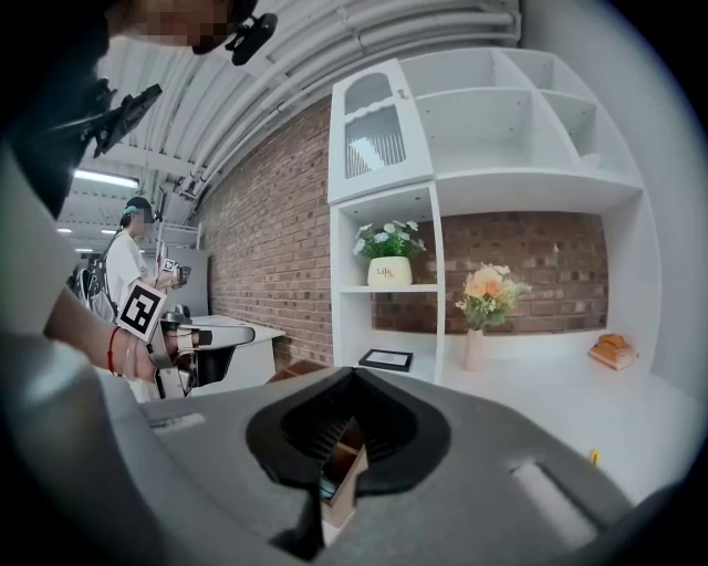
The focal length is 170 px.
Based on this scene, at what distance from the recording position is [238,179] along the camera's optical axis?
4.744 feet

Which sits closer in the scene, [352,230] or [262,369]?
[352,230]

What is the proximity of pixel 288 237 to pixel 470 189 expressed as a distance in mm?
986

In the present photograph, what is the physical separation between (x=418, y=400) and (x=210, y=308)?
252.9 centimetres

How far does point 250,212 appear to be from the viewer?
1248 millimetres

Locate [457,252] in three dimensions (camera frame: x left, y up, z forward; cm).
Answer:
(-38.7, 11.7, 57.7)

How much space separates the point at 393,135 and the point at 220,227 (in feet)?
6.92

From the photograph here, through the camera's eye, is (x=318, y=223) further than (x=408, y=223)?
Yes

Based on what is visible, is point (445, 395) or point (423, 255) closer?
point (445, 395)

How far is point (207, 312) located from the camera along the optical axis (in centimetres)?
156.0

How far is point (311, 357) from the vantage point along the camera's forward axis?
0.92m

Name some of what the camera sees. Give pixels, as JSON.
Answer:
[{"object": "box", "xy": [339, 477]}]

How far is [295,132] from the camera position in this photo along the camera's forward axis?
3.383 ft

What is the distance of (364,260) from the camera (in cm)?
57.4

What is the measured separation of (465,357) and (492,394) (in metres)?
0.14

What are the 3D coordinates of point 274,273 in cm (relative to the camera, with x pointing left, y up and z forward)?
(55.2, 6.5, 106.6)

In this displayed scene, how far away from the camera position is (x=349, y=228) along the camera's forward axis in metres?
0.50

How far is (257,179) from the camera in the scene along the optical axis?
123.3cm
